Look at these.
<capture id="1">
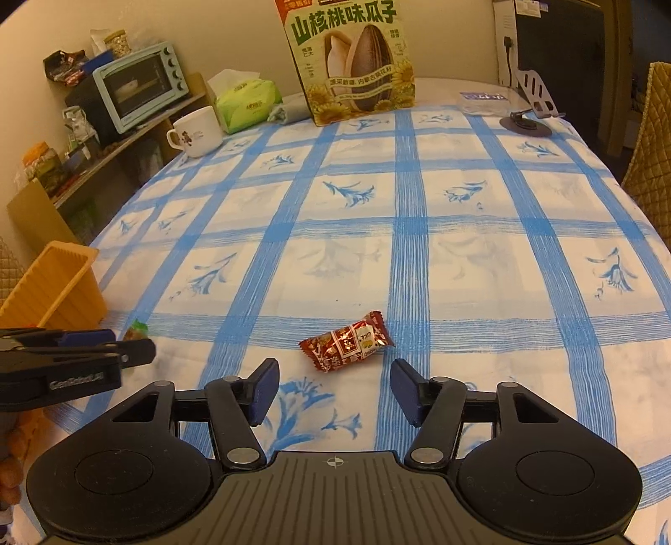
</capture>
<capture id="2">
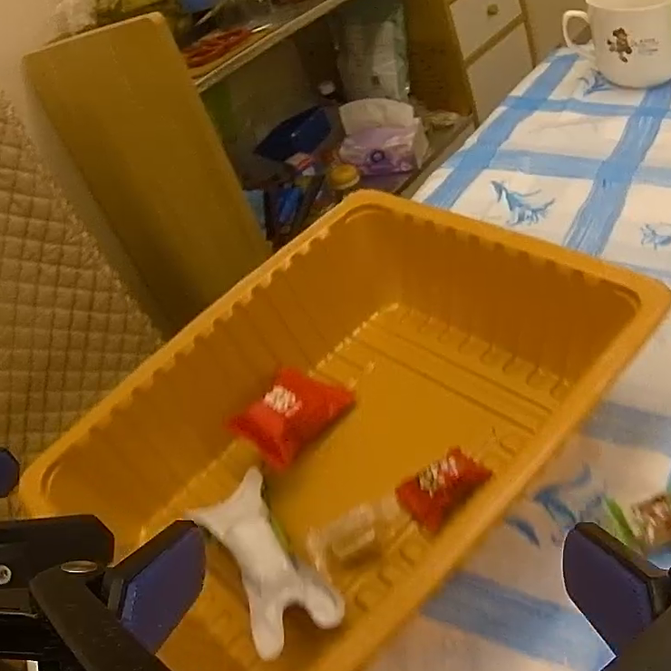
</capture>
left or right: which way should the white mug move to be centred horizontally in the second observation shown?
Left.
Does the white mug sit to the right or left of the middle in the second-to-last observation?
Left.
